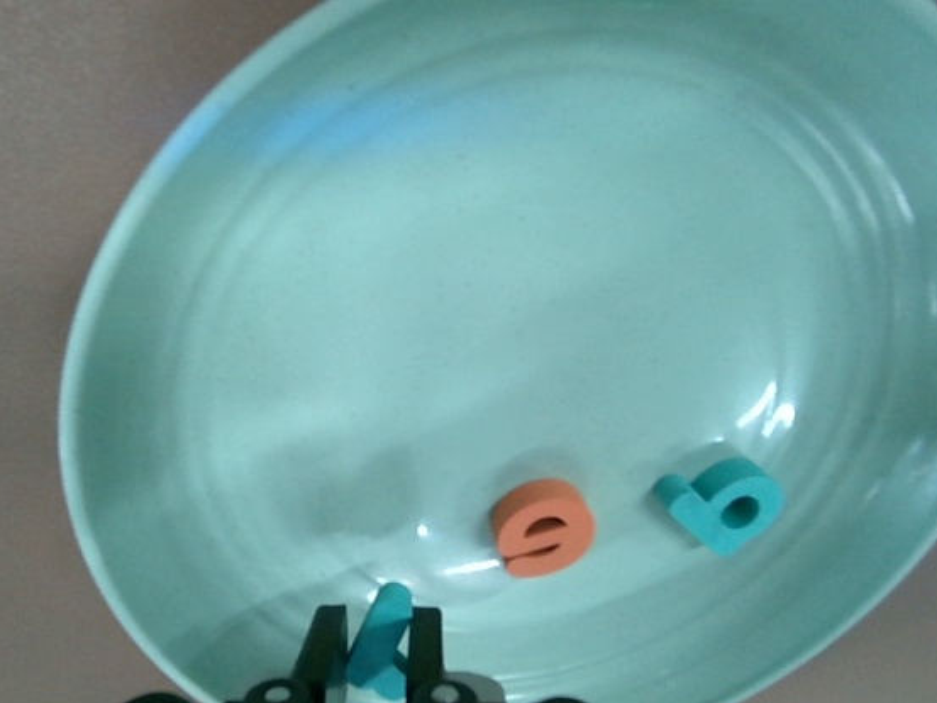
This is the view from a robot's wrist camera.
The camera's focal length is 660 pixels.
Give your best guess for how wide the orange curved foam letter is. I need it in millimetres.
24 millimetres.
